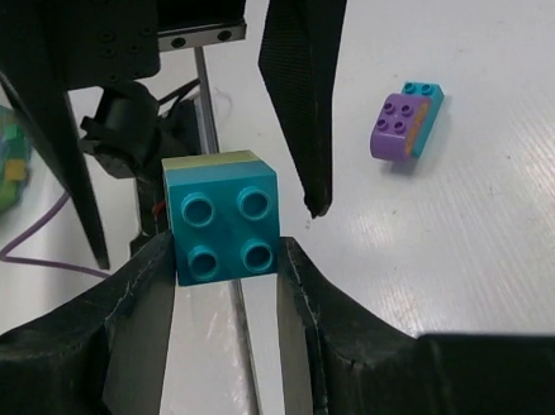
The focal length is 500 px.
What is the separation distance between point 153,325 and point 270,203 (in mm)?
51

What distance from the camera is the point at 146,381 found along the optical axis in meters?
0.105

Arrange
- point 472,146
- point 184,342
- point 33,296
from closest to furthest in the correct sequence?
1. point 472,146
2. point 184,342
3. point 33,296

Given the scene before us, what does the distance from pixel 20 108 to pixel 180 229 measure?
0.059m

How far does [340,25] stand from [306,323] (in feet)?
0.359

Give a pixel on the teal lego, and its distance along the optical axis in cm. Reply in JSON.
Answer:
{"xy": [224, 220], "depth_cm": 14.4}

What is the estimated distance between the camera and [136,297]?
9.5cm

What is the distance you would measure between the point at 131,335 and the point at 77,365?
28mm

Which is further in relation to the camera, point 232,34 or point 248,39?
point 248,39

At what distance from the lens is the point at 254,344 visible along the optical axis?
458mm

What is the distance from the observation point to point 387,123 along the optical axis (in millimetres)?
421

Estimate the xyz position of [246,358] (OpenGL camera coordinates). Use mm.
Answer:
(-29, -137, -457)

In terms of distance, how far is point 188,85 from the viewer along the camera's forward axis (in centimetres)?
63.3

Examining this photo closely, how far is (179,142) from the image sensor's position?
57.7 cm

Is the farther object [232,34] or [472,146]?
[472,146]

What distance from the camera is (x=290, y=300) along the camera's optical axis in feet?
0.337

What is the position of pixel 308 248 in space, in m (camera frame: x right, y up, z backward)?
(0.028, -0.038, -0.466)

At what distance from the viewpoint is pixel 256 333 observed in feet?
1.515
